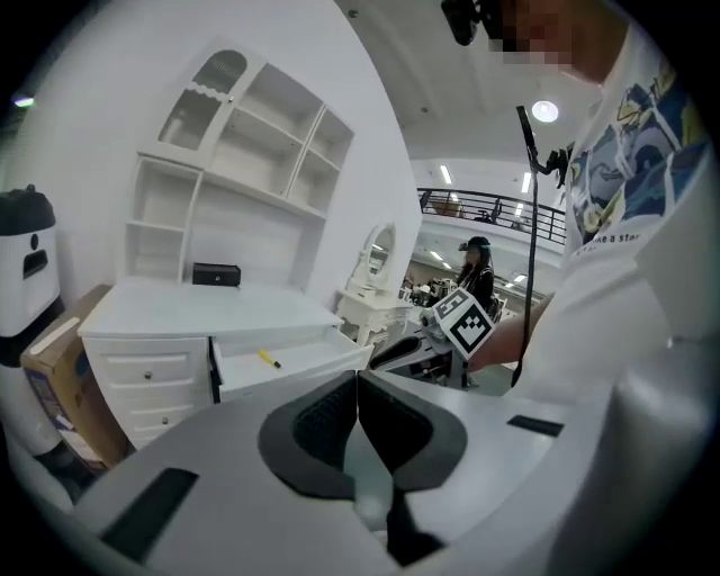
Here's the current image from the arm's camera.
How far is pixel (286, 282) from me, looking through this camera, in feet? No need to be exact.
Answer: 4
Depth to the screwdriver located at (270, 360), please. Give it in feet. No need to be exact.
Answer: 2
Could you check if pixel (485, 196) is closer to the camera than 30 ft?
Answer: yes
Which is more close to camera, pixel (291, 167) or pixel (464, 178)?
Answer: pixel (291, 167)
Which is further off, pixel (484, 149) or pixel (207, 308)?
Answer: pixel (484, 149)
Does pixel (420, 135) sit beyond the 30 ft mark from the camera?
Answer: no
